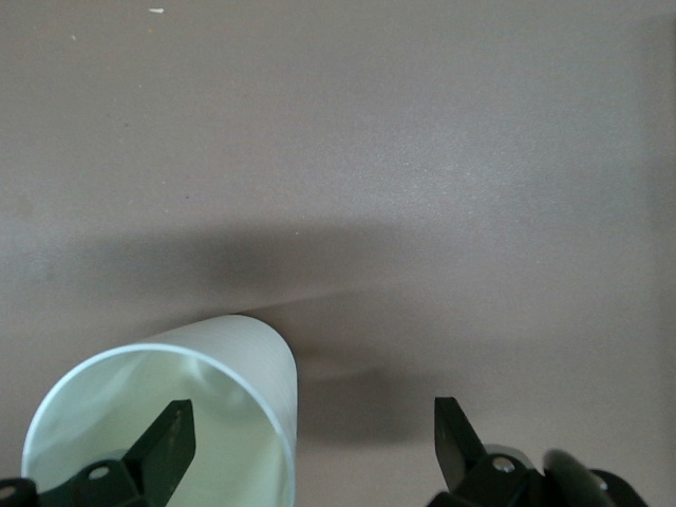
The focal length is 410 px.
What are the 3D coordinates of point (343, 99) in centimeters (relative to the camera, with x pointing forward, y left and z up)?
(18.1, -0.2, 6.9)

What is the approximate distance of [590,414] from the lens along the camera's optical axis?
0.189 m

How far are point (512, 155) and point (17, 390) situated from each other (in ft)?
0.842

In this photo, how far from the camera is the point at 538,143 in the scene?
180mm

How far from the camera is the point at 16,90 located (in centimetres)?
18.4

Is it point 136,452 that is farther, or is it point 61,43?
point 61,43

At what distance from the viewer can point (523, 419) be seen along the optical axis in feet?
0.622

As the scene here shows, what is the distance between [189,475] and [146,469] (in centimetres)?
5.1

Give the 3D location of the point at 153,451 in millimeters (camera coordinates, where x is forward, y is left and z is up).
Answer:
(117, 54, -57)

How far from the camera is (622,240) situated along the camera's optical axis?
182mm

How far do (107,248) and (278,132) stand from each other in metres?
0.096

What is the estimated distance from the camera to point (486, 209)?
183 millimetres

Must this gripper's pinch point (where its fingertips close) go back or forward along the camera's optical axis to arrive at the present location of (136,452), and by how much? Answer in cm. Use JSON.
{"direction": "back", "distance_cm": 4.9}

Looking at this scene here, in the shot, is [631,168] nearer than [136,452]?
No

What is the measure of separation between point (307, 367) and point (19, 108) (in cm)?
17.7

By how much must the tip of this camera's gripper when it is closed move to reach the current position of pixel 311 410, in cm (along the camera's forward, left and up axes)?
(2.8, 0.3, -1.3)

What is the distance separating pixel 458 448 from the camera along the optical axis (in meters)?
0.115

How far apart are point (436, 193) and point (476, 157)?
24 millimetres

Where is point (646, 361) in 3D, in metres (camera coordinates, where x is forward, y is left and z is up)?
(0.186, -0.141, -0.049)

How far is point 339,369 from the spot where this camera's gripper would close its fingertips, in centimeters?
2.9

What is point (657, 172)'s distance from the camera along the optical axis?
0.588ft

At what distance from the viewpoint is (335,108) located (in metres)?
0.181

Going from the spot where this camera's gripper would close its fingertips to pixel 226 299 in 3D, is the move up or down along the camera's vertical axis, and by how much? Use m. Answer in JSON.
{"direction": "up", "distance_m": 0.039}

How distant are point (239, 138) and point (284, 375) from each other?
10.5 cm

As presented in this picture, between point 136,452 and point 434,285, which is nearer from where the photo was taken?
point 136,452
